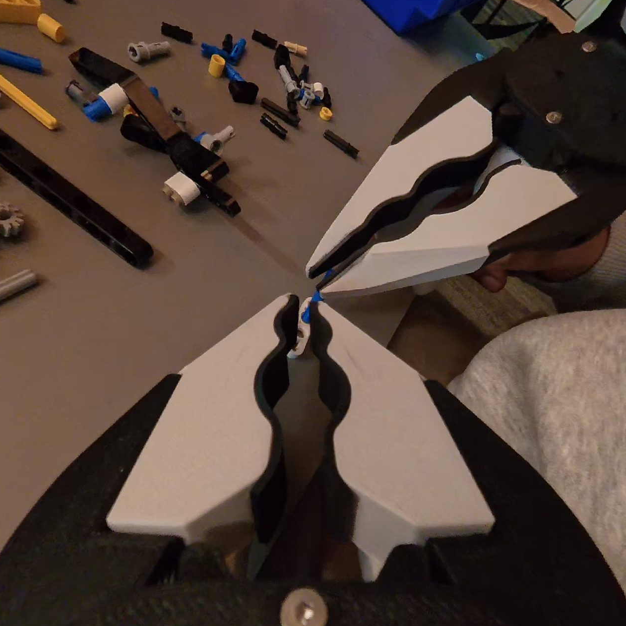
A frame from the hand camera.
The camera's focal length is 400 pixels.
Of the surface at (556, 435) and the surface at (543, 133), the one in front from the camera's view is the surface at (556, 435).
The camera is separated from the surface at (255, 125) by 22.8 centimeters.
In camera coordinates, the surface at (219, 329) has a depth of 15.4 centimeters.
In this image, the depth of the surface at (7, 290) is roughly 12.3 centimeters.
